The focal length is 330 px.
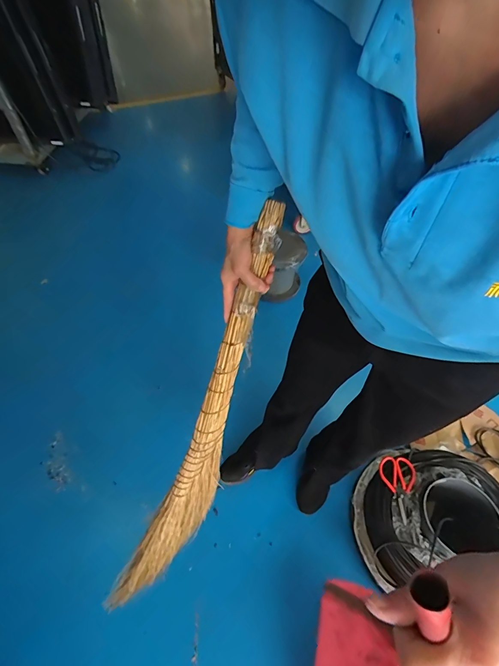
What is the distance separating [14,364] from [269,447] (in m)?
1.00

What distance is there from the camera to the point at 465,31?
157mm

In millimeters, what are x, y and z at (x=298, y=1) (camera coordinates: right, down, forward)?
(29, -199, 199)

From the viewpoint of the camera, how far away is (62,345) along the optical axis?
1.37m

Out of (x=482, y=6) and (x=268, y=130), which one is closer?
(x=482, y=6)

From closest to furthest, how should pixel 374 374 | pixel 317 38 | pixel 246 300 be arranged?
pixel 317 38 → pixel 246 300 → pixel 374 374

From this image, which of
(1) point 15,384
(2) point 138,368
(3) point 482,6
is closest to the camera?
(3) point 482,6

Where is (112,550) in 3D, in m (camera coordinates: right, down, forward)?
(-0.426, 0.676, 1.030)

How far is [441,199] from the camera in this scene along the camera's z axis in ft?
0.66

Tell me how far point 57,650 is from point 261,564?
56.2 cm

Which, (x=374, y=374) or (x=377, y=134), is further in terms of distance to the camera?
(x=374, y=374)

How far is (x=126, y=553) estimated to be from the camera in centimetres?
103.6

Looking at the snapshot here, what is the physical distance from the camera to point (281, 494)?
106.7 centimetres

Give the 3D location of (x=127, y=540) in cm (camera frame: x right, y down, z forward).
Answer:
(-38.9, 66.3, 105.5)

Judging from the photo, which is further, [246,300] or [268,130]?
[246,300]

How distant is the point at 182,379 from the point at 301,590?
3.897 feet

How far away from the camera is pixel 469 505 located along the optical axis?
0.92 m

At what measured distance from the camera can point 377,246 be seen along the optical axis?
0.27m

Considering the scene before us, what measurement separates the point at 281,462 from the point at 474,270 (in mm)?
996

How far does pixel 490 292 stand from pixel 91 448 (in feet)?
4.39

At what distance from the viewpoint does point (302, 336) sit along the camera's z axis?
72.4 cm

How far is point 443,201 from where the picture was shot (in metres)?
0.20

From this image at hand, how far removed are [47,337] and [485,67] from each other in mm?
1526
